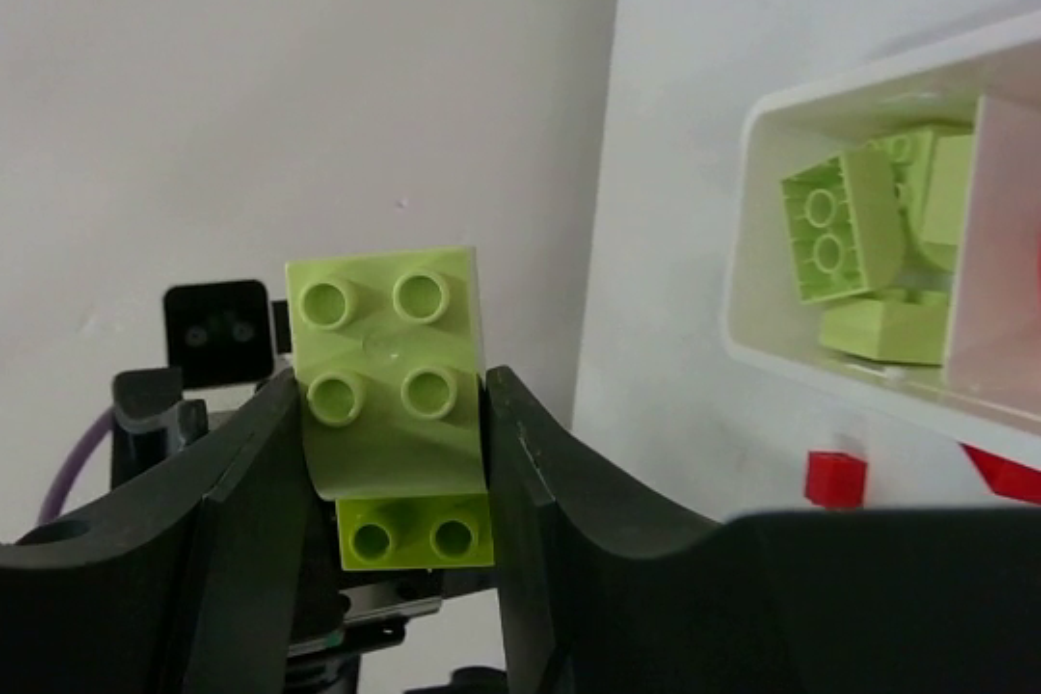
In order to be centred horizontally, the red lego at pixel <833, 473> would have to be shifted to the left.
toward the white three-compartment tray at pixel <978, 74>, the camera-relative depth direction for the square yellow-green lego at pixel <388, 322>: farther
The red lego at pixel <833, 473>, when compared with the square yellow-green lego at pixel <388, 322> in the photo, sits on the right.
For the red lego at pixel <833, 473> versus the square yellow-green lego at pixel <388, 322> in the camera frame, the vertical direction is down.
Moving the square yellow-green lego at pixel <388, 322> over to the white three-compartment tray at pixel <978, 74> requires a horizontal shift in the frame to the right.
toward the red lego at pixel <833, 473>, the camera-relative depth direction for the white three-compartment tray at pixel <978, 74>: farther
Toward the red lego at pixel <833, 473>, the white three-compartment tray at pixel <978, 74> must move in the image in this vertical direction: down.
